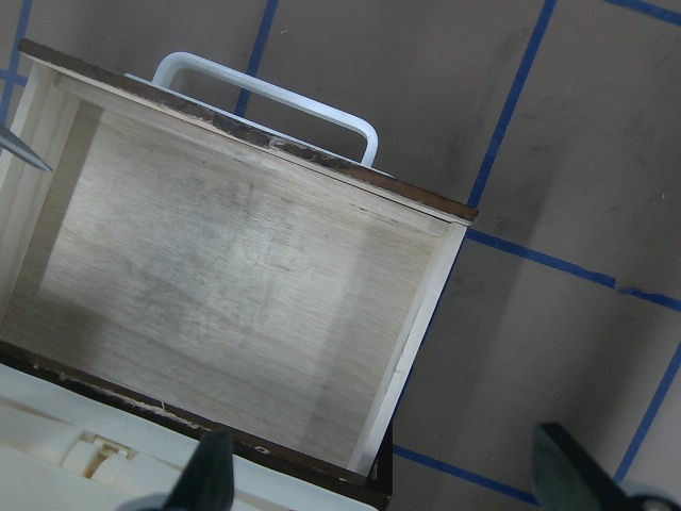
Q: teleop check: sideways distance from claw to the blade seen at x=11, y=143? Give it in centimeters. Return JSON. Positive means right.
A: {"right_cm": -20.1}
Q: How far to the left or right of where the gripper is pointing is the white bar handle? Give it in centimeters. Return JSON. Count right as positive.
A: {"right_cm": -13.1}
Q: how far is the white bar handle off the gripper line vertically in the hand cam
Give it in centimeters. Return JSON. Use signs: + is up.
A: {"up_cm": 17.9}
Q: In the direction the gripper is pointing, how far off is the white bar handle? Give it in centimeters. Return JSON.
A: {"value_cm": 20.9}
